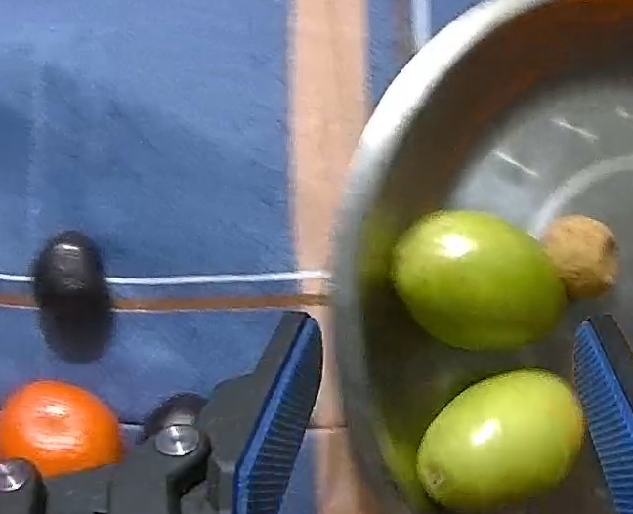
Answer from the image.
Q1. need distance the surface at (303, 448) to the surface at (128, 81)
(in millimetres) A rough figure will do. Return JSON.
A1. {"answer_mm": 129}

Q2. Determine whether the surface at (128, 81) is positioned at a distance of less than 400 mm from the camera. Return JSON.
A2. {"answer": true}

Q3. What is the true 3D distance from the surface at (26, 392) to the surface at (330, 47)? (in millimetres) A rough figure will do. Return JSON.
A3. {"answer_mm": 146}

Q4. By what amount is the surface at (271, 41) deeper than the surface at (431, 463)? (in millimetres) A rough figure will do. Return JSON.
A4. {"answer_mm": 42}

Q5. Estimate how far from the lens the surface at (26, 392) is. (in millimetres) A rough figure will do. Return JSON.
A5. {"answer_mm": 157}

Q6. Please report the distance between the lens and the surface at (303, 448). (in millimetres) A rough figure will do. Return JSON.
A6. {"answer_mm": 177}

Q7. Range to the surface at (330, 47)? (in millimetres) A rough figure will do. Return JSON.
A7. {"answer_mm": 193}

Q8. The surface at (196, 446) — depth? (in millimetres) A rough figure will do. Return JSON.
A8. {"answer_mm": 82}

